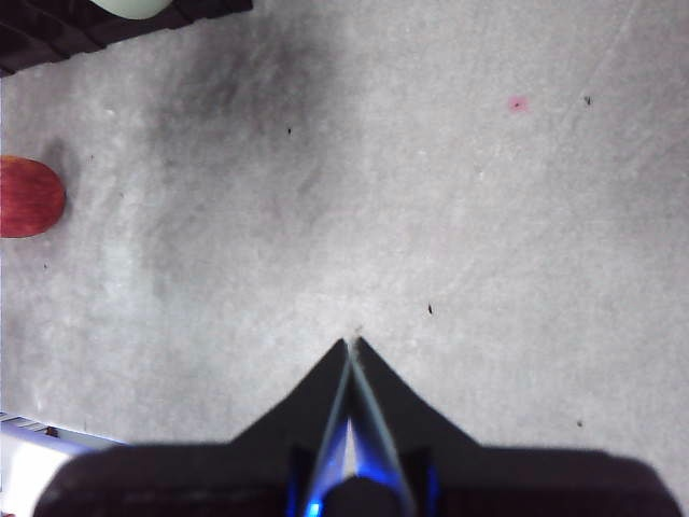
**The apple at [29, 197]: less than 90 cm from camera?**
Yes.

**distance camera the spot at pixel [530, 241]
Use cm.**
Roughly 28.4 cm from the viewpoint.

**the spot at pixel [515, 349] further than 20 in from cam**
No.

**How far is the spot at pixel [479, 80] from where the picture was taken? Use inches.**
Looks like 11.7 in.

